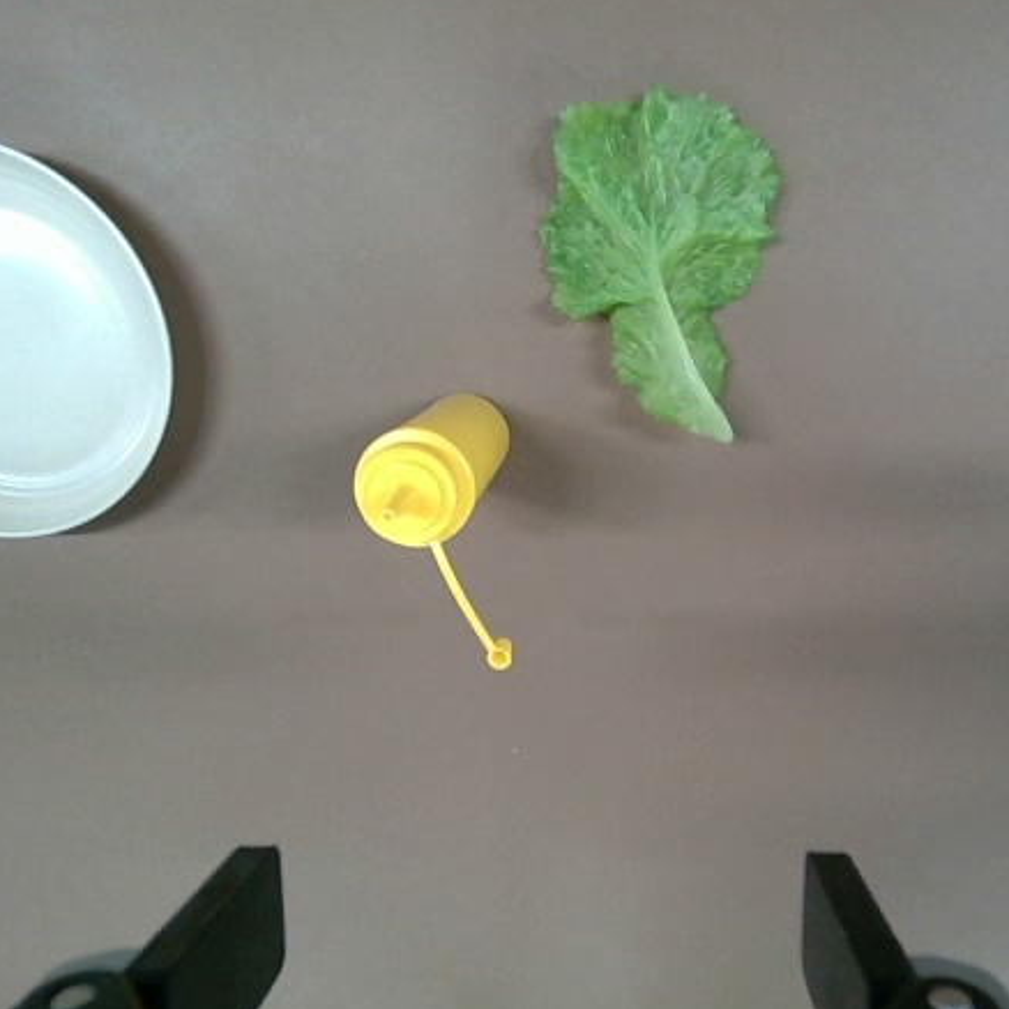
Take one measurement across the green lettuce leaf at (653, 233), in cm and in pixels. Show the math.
Actual size ≈ 13.8 cm
Edges: (623, 383), (681, 99)
Size in the image = √((681 − 623)² + (383 − 99)²) = 290 px
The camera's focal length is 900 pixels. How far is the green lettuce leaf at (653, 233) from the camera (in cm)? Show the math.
Distance from the camera = focal length × actual size / size in the image = 900 × 13.8 / 290 = 42.8 cm
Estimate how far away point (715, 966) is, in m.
0.582
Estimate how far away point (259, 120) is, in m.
0.437
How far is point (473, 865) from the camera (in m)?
0.560
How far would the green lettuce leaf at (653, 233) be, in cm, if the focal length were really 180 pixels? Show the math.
Distance from the camera = focal length × actual size / size in the image = 180 × 13.8 / 290 = 8.6 cm
